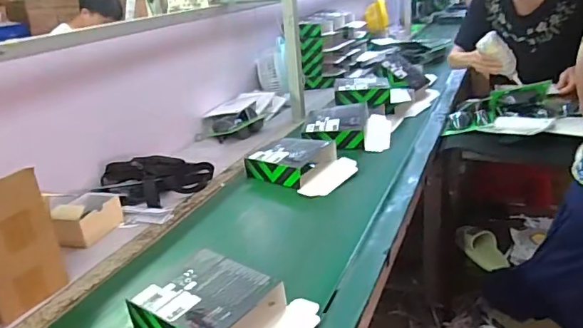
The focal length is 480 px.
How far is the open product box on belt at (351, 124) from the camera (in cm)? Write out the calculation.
Endpoints: (304, 123), (391, 129)
Actual span ≈ 26.1 cm
Apparent span = √((391 - 304)² + (129 - 123)²) = 87 px
Depth = focal length × actual span / apparent span = 480 × 26.1 / 87 = 144.0 cm
